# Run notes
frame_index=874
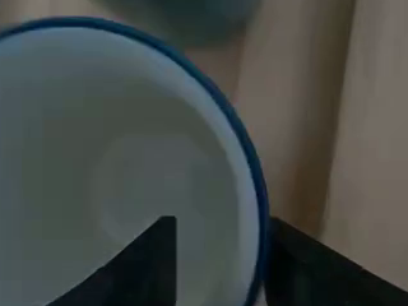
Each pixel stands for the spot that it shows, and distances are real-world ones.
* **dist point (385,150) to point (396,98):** 0.016m.
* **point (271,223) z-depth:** 0.098m.
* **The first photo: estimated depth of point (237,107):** 0.167m.
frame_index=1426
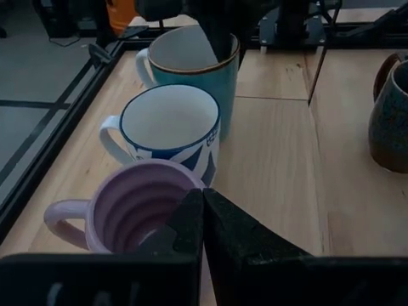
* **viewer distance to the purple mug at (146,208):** 0.222m.
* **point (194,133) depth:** 0.212m.
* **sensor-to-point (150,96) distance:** 0.242m.
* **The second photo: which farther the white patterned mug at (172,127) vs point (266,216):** Point (266,216).
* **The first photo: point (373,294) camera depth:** 0.066m.
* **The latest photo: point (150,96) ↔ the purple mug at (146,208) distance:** 0.098m.
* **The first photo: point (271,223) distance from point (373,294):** 0.035m.
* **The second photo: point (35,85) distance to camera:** 2.166m.
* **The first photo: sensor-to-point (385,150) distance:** 0.128m.
